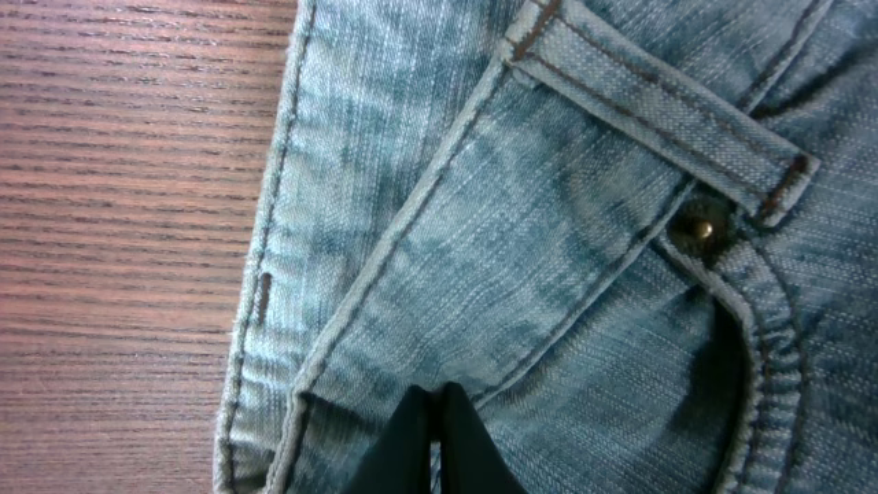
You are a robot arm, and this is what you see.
Input: How far left or right of the fingertips is the denim?
Output: right by 0.012 meters
Input: How far from the camera would you say the denim is?
Output: 0.075 meters
Input: In the wrist camera, up or down from the end effector centerline, how far is the denim?
Output: up by 0.057 meters
